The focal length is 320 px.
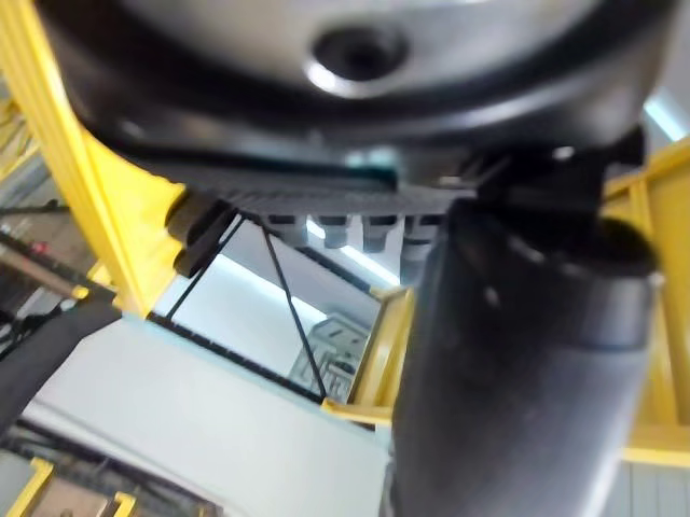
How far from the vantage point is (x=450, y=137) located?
1.87 inches

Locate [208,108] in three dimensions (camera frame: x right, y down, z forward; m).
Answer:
(-0.022, -0.024, 0.047)

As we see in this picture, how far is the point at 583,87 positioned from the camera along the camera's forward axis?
0.042 meters

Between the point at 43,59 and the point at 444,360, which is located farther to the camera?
the point at 43,59

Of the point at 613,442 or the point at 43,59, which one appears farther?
the point at 43,59

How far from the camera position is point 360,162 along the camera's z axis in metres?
0.052

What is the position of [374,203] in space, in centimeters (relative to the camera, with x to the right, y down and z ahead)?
(0.3, -1.6, 7.2)

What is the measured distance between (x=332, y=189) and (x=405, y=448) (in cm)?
5.3

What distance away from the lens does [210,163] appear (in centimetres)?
5.5

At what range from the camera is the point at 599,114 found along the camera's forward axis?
45 mm

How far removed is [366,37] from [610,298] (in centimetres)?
4.6

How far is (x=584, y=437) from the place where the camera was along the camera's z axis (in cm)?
4.6

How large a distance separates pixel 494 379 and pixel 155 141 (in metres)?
0.065

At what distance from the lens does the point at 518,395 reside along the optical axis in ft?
0.158

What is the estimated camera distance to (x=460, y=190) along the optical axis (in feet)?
0.201

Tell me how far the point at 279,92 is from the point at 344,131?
0.010 m

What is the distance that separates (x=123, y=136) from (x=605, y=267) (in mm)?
73

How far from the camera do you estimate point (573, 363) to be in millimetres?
44

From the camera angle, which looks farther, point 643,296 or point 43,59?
point 43,59

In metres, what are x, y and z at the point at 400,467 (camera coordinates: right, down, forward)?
(0.008, 0.040, 0.066)
